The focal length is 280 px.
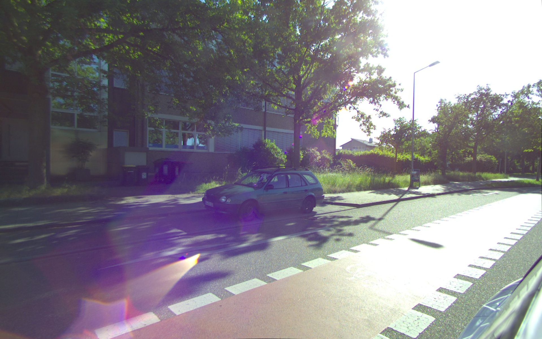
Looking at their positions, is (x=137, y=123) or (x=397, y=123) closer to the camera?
(x=137, y=123)

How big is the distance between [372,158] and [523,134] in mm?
18817

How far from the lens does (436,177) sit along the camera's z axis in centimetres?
2408

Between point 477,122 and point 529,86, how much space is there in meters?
6.76

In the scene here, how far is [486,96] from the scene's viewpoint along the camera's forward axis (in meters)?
37.0

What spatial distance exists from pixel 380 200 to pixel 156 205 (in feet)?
29.3

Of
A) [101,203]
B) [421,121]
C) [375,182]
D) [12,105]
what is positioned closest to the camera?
[101,203]

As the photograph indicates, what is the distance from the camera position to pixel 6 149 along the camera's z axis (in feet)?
48.6

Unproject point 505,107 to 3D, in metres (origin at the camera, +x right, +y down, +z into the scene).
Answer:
(29.78, -7.05, 35.07)

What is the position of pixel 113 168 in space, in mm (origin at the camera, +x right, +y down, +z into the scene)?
(-8709, 104, 15837)

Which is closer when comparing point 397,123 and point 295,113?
point 295,113

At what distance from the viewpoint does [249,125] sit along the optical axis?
24.3 metres

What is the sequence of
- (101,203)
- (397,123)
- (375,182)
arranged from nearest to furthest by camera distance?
(101,203) → (375,182) → (397,123)

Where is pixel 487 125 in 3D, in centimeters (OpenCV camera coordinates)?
(2803, -499, 3577)

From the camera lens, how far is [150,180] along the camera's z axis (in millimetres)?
17259

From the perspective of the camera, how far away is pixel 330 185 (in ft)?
50.1

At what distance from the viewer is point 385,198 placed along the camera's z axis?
12.6 m

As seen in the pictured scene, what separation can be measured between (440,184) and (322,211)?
682 inches

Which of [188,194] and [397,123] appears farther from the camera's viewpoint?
[397,123]

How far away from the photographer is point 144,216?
7707 millimetres

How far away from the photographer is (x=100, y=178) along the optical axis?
14972 millimetres

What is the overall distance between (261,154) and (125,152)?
305 inches

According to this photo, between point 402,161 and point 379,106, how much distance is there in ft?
48.7
